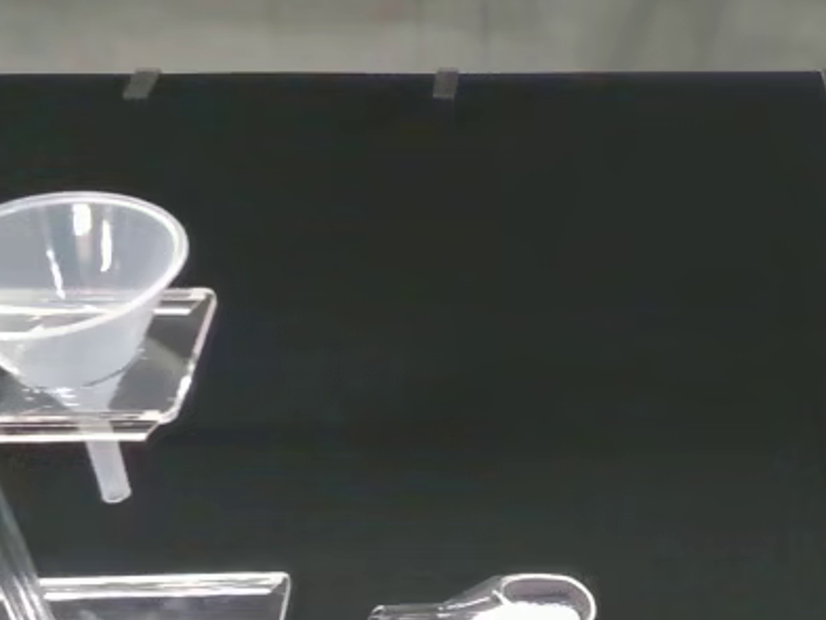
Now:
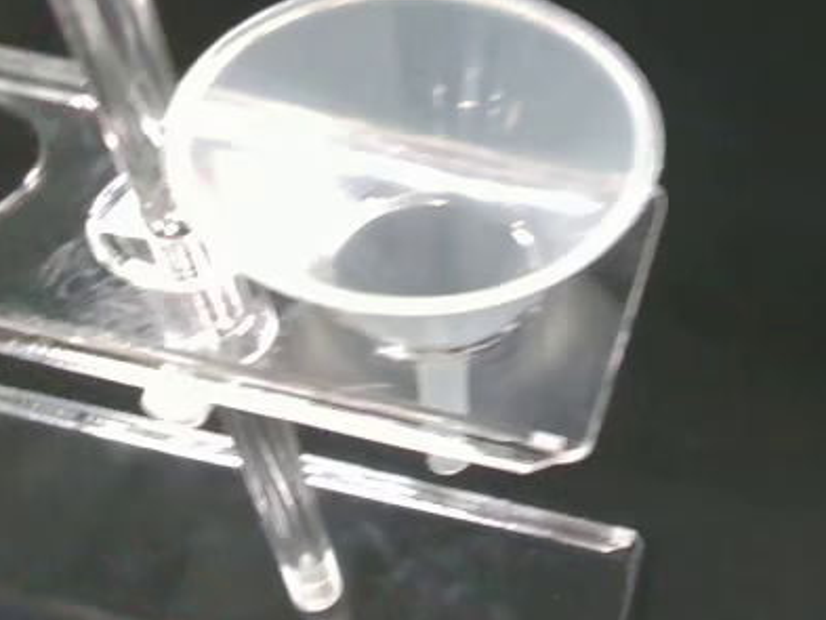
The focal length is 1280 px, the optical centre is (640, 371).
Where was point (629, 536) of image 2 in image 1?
[281, 577]
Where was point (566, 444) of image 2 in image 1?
[162, 411]
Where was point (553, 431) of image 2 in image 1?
[155, 409]
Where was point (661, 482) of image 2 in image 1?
[300, 541]
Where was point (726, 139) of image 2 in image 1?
[326, 324]
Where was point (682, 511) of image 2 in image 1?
[317, 555]
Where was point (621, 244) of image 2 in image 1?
[187, 319]
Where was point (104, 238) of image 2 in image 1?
out of view
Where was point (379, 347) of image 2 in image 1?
[46, 391]
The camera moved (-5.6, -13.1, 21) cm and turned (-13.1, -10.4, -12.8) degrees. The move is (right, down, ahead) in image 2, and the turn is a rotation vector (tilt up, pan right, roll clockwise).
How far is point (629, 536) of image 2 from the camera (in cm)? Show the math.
Same point in image 1: (281, 577)
Lens distortion: small
Corrected for the turn = (281, 577) rotated by (13.1, 10.4, 12.8) degrees = (519, 226)
Shift in y = 226 - 536 = -310 px
Pixels from centre = 226 - 371 = -145 px
Depth = (focal length * move down - pixels from centre * move ahead) / shift = (1280 * (-13.1) - (-145) * 21) / (-310) = (-16768 - (-3045)) / (-310) = -13723 / (-310) = 44.3 cm
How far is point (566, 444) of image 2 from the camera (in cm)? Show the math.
Same point in image 1: (162, 411)
Lens distortion: small
Corrected for the turn = (162, 411) rotated by (13.1, 10.4, 12.8) degrees = (438, 42)
Shift in y = 42 - 444 = -402 px
Pixels from centre = 42 - 371 = -329 px
Depth = (focal length * move down - pixels from centre * move ahead) / shift = (1280 * (-13.1) - (-329) * 21) / (-402) = (-16768 - (-6909)) / (-402) = -9859 / (-402) = 24.5 cm
